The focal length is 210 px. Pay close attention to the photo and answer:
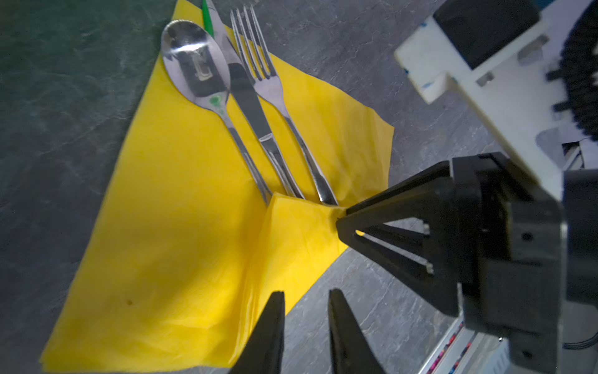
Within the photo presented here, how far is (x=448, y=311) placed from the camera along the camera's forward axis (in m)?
0.109

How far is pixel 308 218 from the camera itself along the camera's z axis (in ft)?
0.495

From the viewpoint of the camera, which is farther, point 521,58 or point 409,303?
point 409,303

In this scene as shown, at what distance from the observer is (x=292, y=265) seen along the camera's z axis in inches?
5.75

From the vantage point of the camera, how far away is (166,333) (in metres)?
0.121

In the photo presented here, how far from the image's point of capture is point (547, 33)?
0.266ft

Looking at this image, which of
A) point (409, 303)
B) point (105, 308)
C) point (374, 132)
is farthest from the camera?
point (409, 303)

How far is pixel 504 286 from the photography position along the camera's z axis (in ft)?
0.257

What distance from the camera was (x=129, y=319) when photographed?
115 mm

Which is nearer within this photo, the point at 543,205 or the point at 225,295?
the point at 543,205

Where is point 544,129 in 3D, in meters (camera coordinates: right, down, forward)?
(0.101, -0.021, 0.088)

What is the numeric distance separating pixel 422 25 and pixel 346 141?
0.093 meters

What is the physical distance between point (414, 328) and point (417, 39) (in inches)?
9.58

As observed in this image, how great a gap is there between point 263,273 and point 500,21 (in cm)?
16.2

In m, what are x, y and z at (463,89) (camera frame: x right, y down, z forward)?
(0.072, -0.039, 0.094)

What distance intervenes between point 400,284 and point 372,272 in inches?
1.62

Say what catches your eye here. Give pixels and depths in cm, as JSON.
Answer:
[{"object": "paper napkin", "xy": [181, 227], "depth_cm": 13.0}]

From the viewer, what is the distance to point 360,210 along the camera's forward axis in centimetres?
14.0
